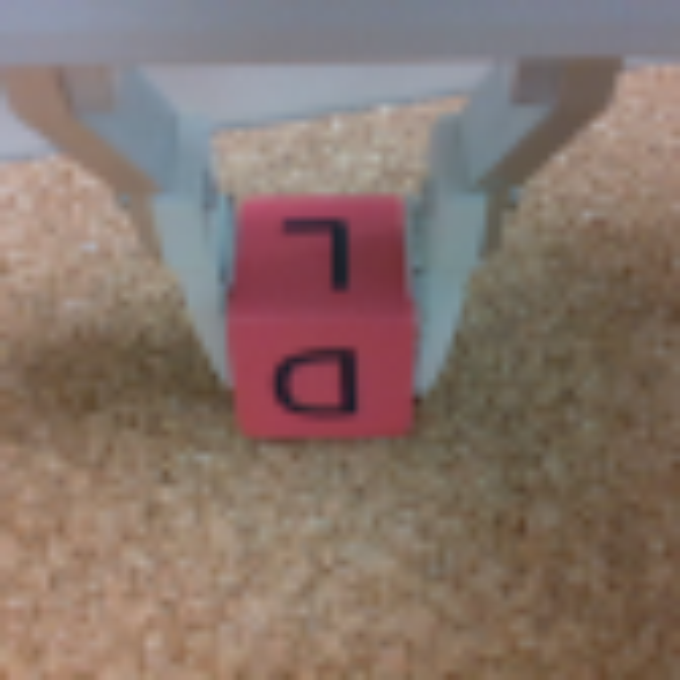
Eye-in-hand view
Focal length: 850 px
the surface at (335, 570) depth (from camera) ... 15 centimeters
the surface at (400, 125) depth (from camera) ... 25 centimeters
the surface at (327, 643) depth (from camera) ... 14 centimeters
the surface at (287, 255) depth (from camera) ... 17 centimeters
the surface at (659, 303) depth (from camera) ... 20 centimeters
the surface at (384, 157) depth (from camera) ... 24 centimeters
